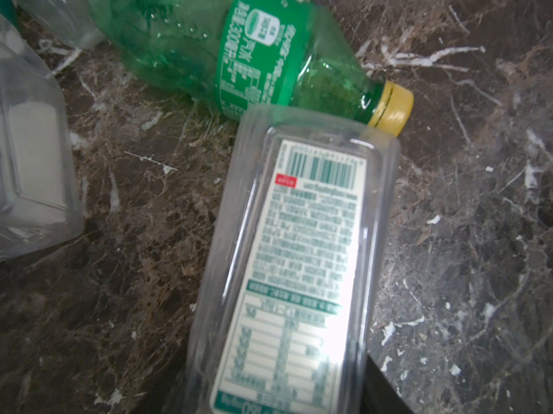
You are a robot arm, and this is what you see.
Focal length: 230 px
| the spot at pixel (288, 191) or the spot at pixel (42, 114) farther away | The spot at pixel (42, 114). |
| lens-to-spot at pixel (282, 240) distance | 0.06 m. |
| est. distance the spot at pixel (520, 164) to the spot at pixel (42, 114) | 0.30 m. |
| viewer distance to the spot at pixel (211, 339) | 0.06 m. |
| the spot at pixel (455, 167) depth (from camera) | 0.16 m. |
| est. distance the spot at pixel (288, 191) to the spot at pixel (455, 167) | 0.16 m. |
